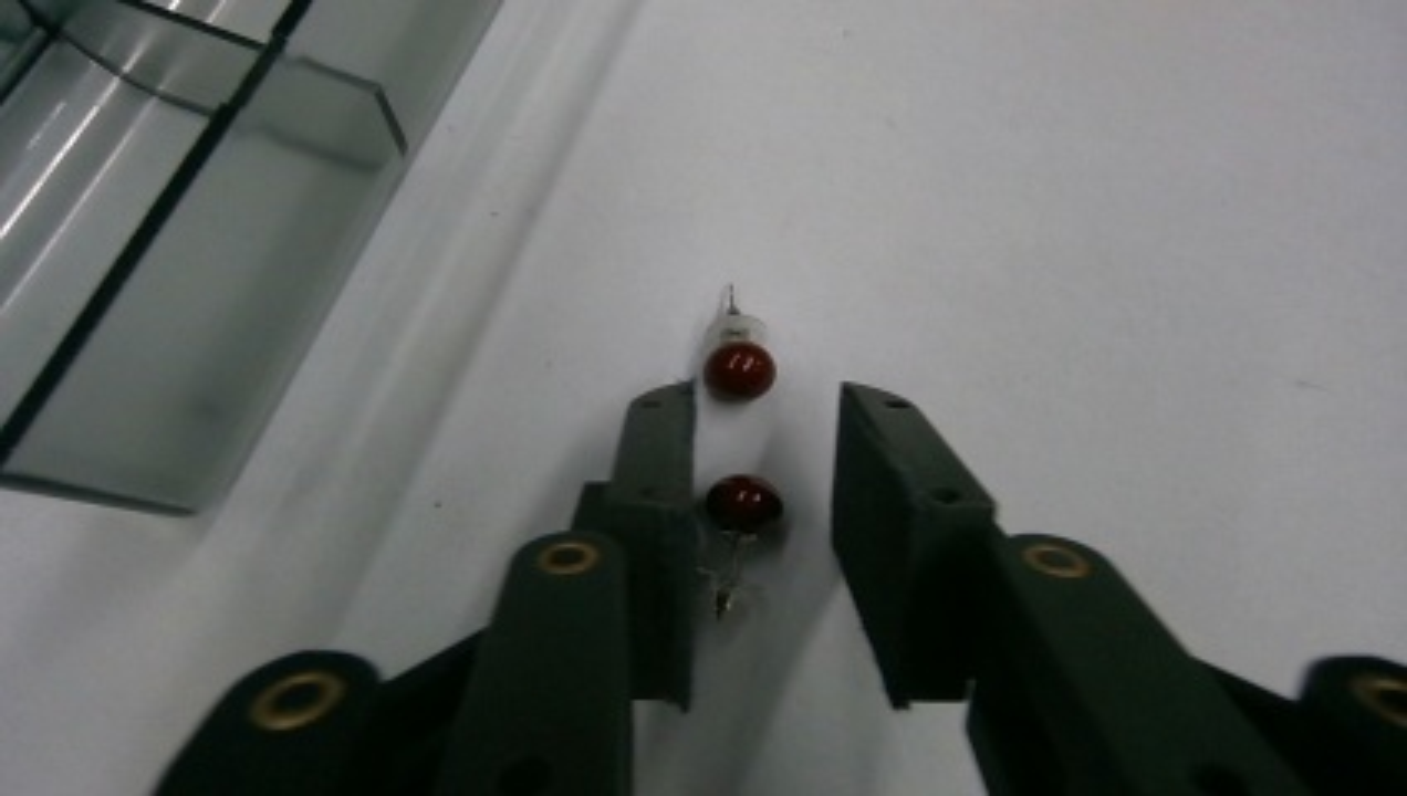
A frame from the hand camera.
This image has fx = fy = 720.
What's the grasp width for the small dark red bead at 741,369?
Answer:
about 0.011 m
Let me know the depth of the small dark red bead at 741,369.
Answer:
about 0.110 m
